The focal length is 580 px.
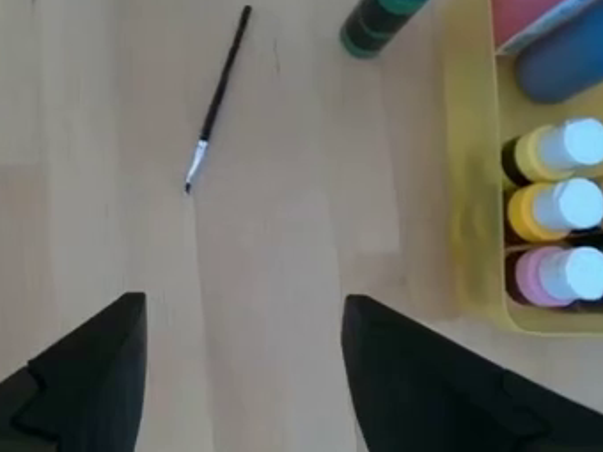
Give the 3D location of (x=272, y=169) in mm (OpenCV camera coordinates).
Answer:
(-21, -38, 393)

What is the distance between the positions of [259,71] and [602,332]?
262 mm

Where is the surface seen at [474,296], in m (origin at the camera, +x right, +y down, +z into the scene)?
(0.106, 0.045, 0.390)

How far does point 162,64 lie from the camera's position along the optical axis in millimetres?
382

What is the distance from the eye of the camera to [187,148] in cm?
37.9

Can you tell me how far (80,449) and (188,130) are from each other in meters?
0.335

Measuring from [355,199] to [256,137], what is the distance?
0.262 ft

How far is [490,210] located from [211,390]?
203 mm

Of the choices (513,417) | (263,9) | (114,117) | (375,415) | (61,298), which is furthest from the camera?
(263,9)

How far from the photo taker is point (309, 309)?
387 mm

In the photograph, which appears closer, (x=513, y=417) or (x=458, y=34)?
(x=513, y=417)

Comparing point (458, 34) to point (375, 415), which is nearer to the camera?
point (375, 415)

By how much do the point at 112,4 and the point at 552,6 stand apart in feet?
0.903

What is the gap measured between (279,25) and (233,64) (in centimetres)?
4.5

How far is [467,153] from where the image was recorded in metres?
0.405

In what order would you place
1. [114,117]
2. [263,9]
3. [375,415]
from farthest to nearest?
1. [263,9]
2. [114,117]
3. [375,415]

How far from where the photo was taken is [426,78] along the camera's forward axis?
43.5 cm

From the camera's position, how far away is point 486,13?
381 millimetres

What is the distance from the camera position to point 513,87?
1.490 ft

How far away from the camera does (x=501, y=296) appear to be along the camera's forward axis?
1.171 ft

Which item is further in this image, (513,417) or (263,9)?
(263,9)

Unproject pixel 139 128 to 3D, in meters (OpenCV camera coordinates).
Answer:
(-0.108, -0.065, 0.372)

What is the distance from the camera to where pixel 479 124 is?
38.7 cm
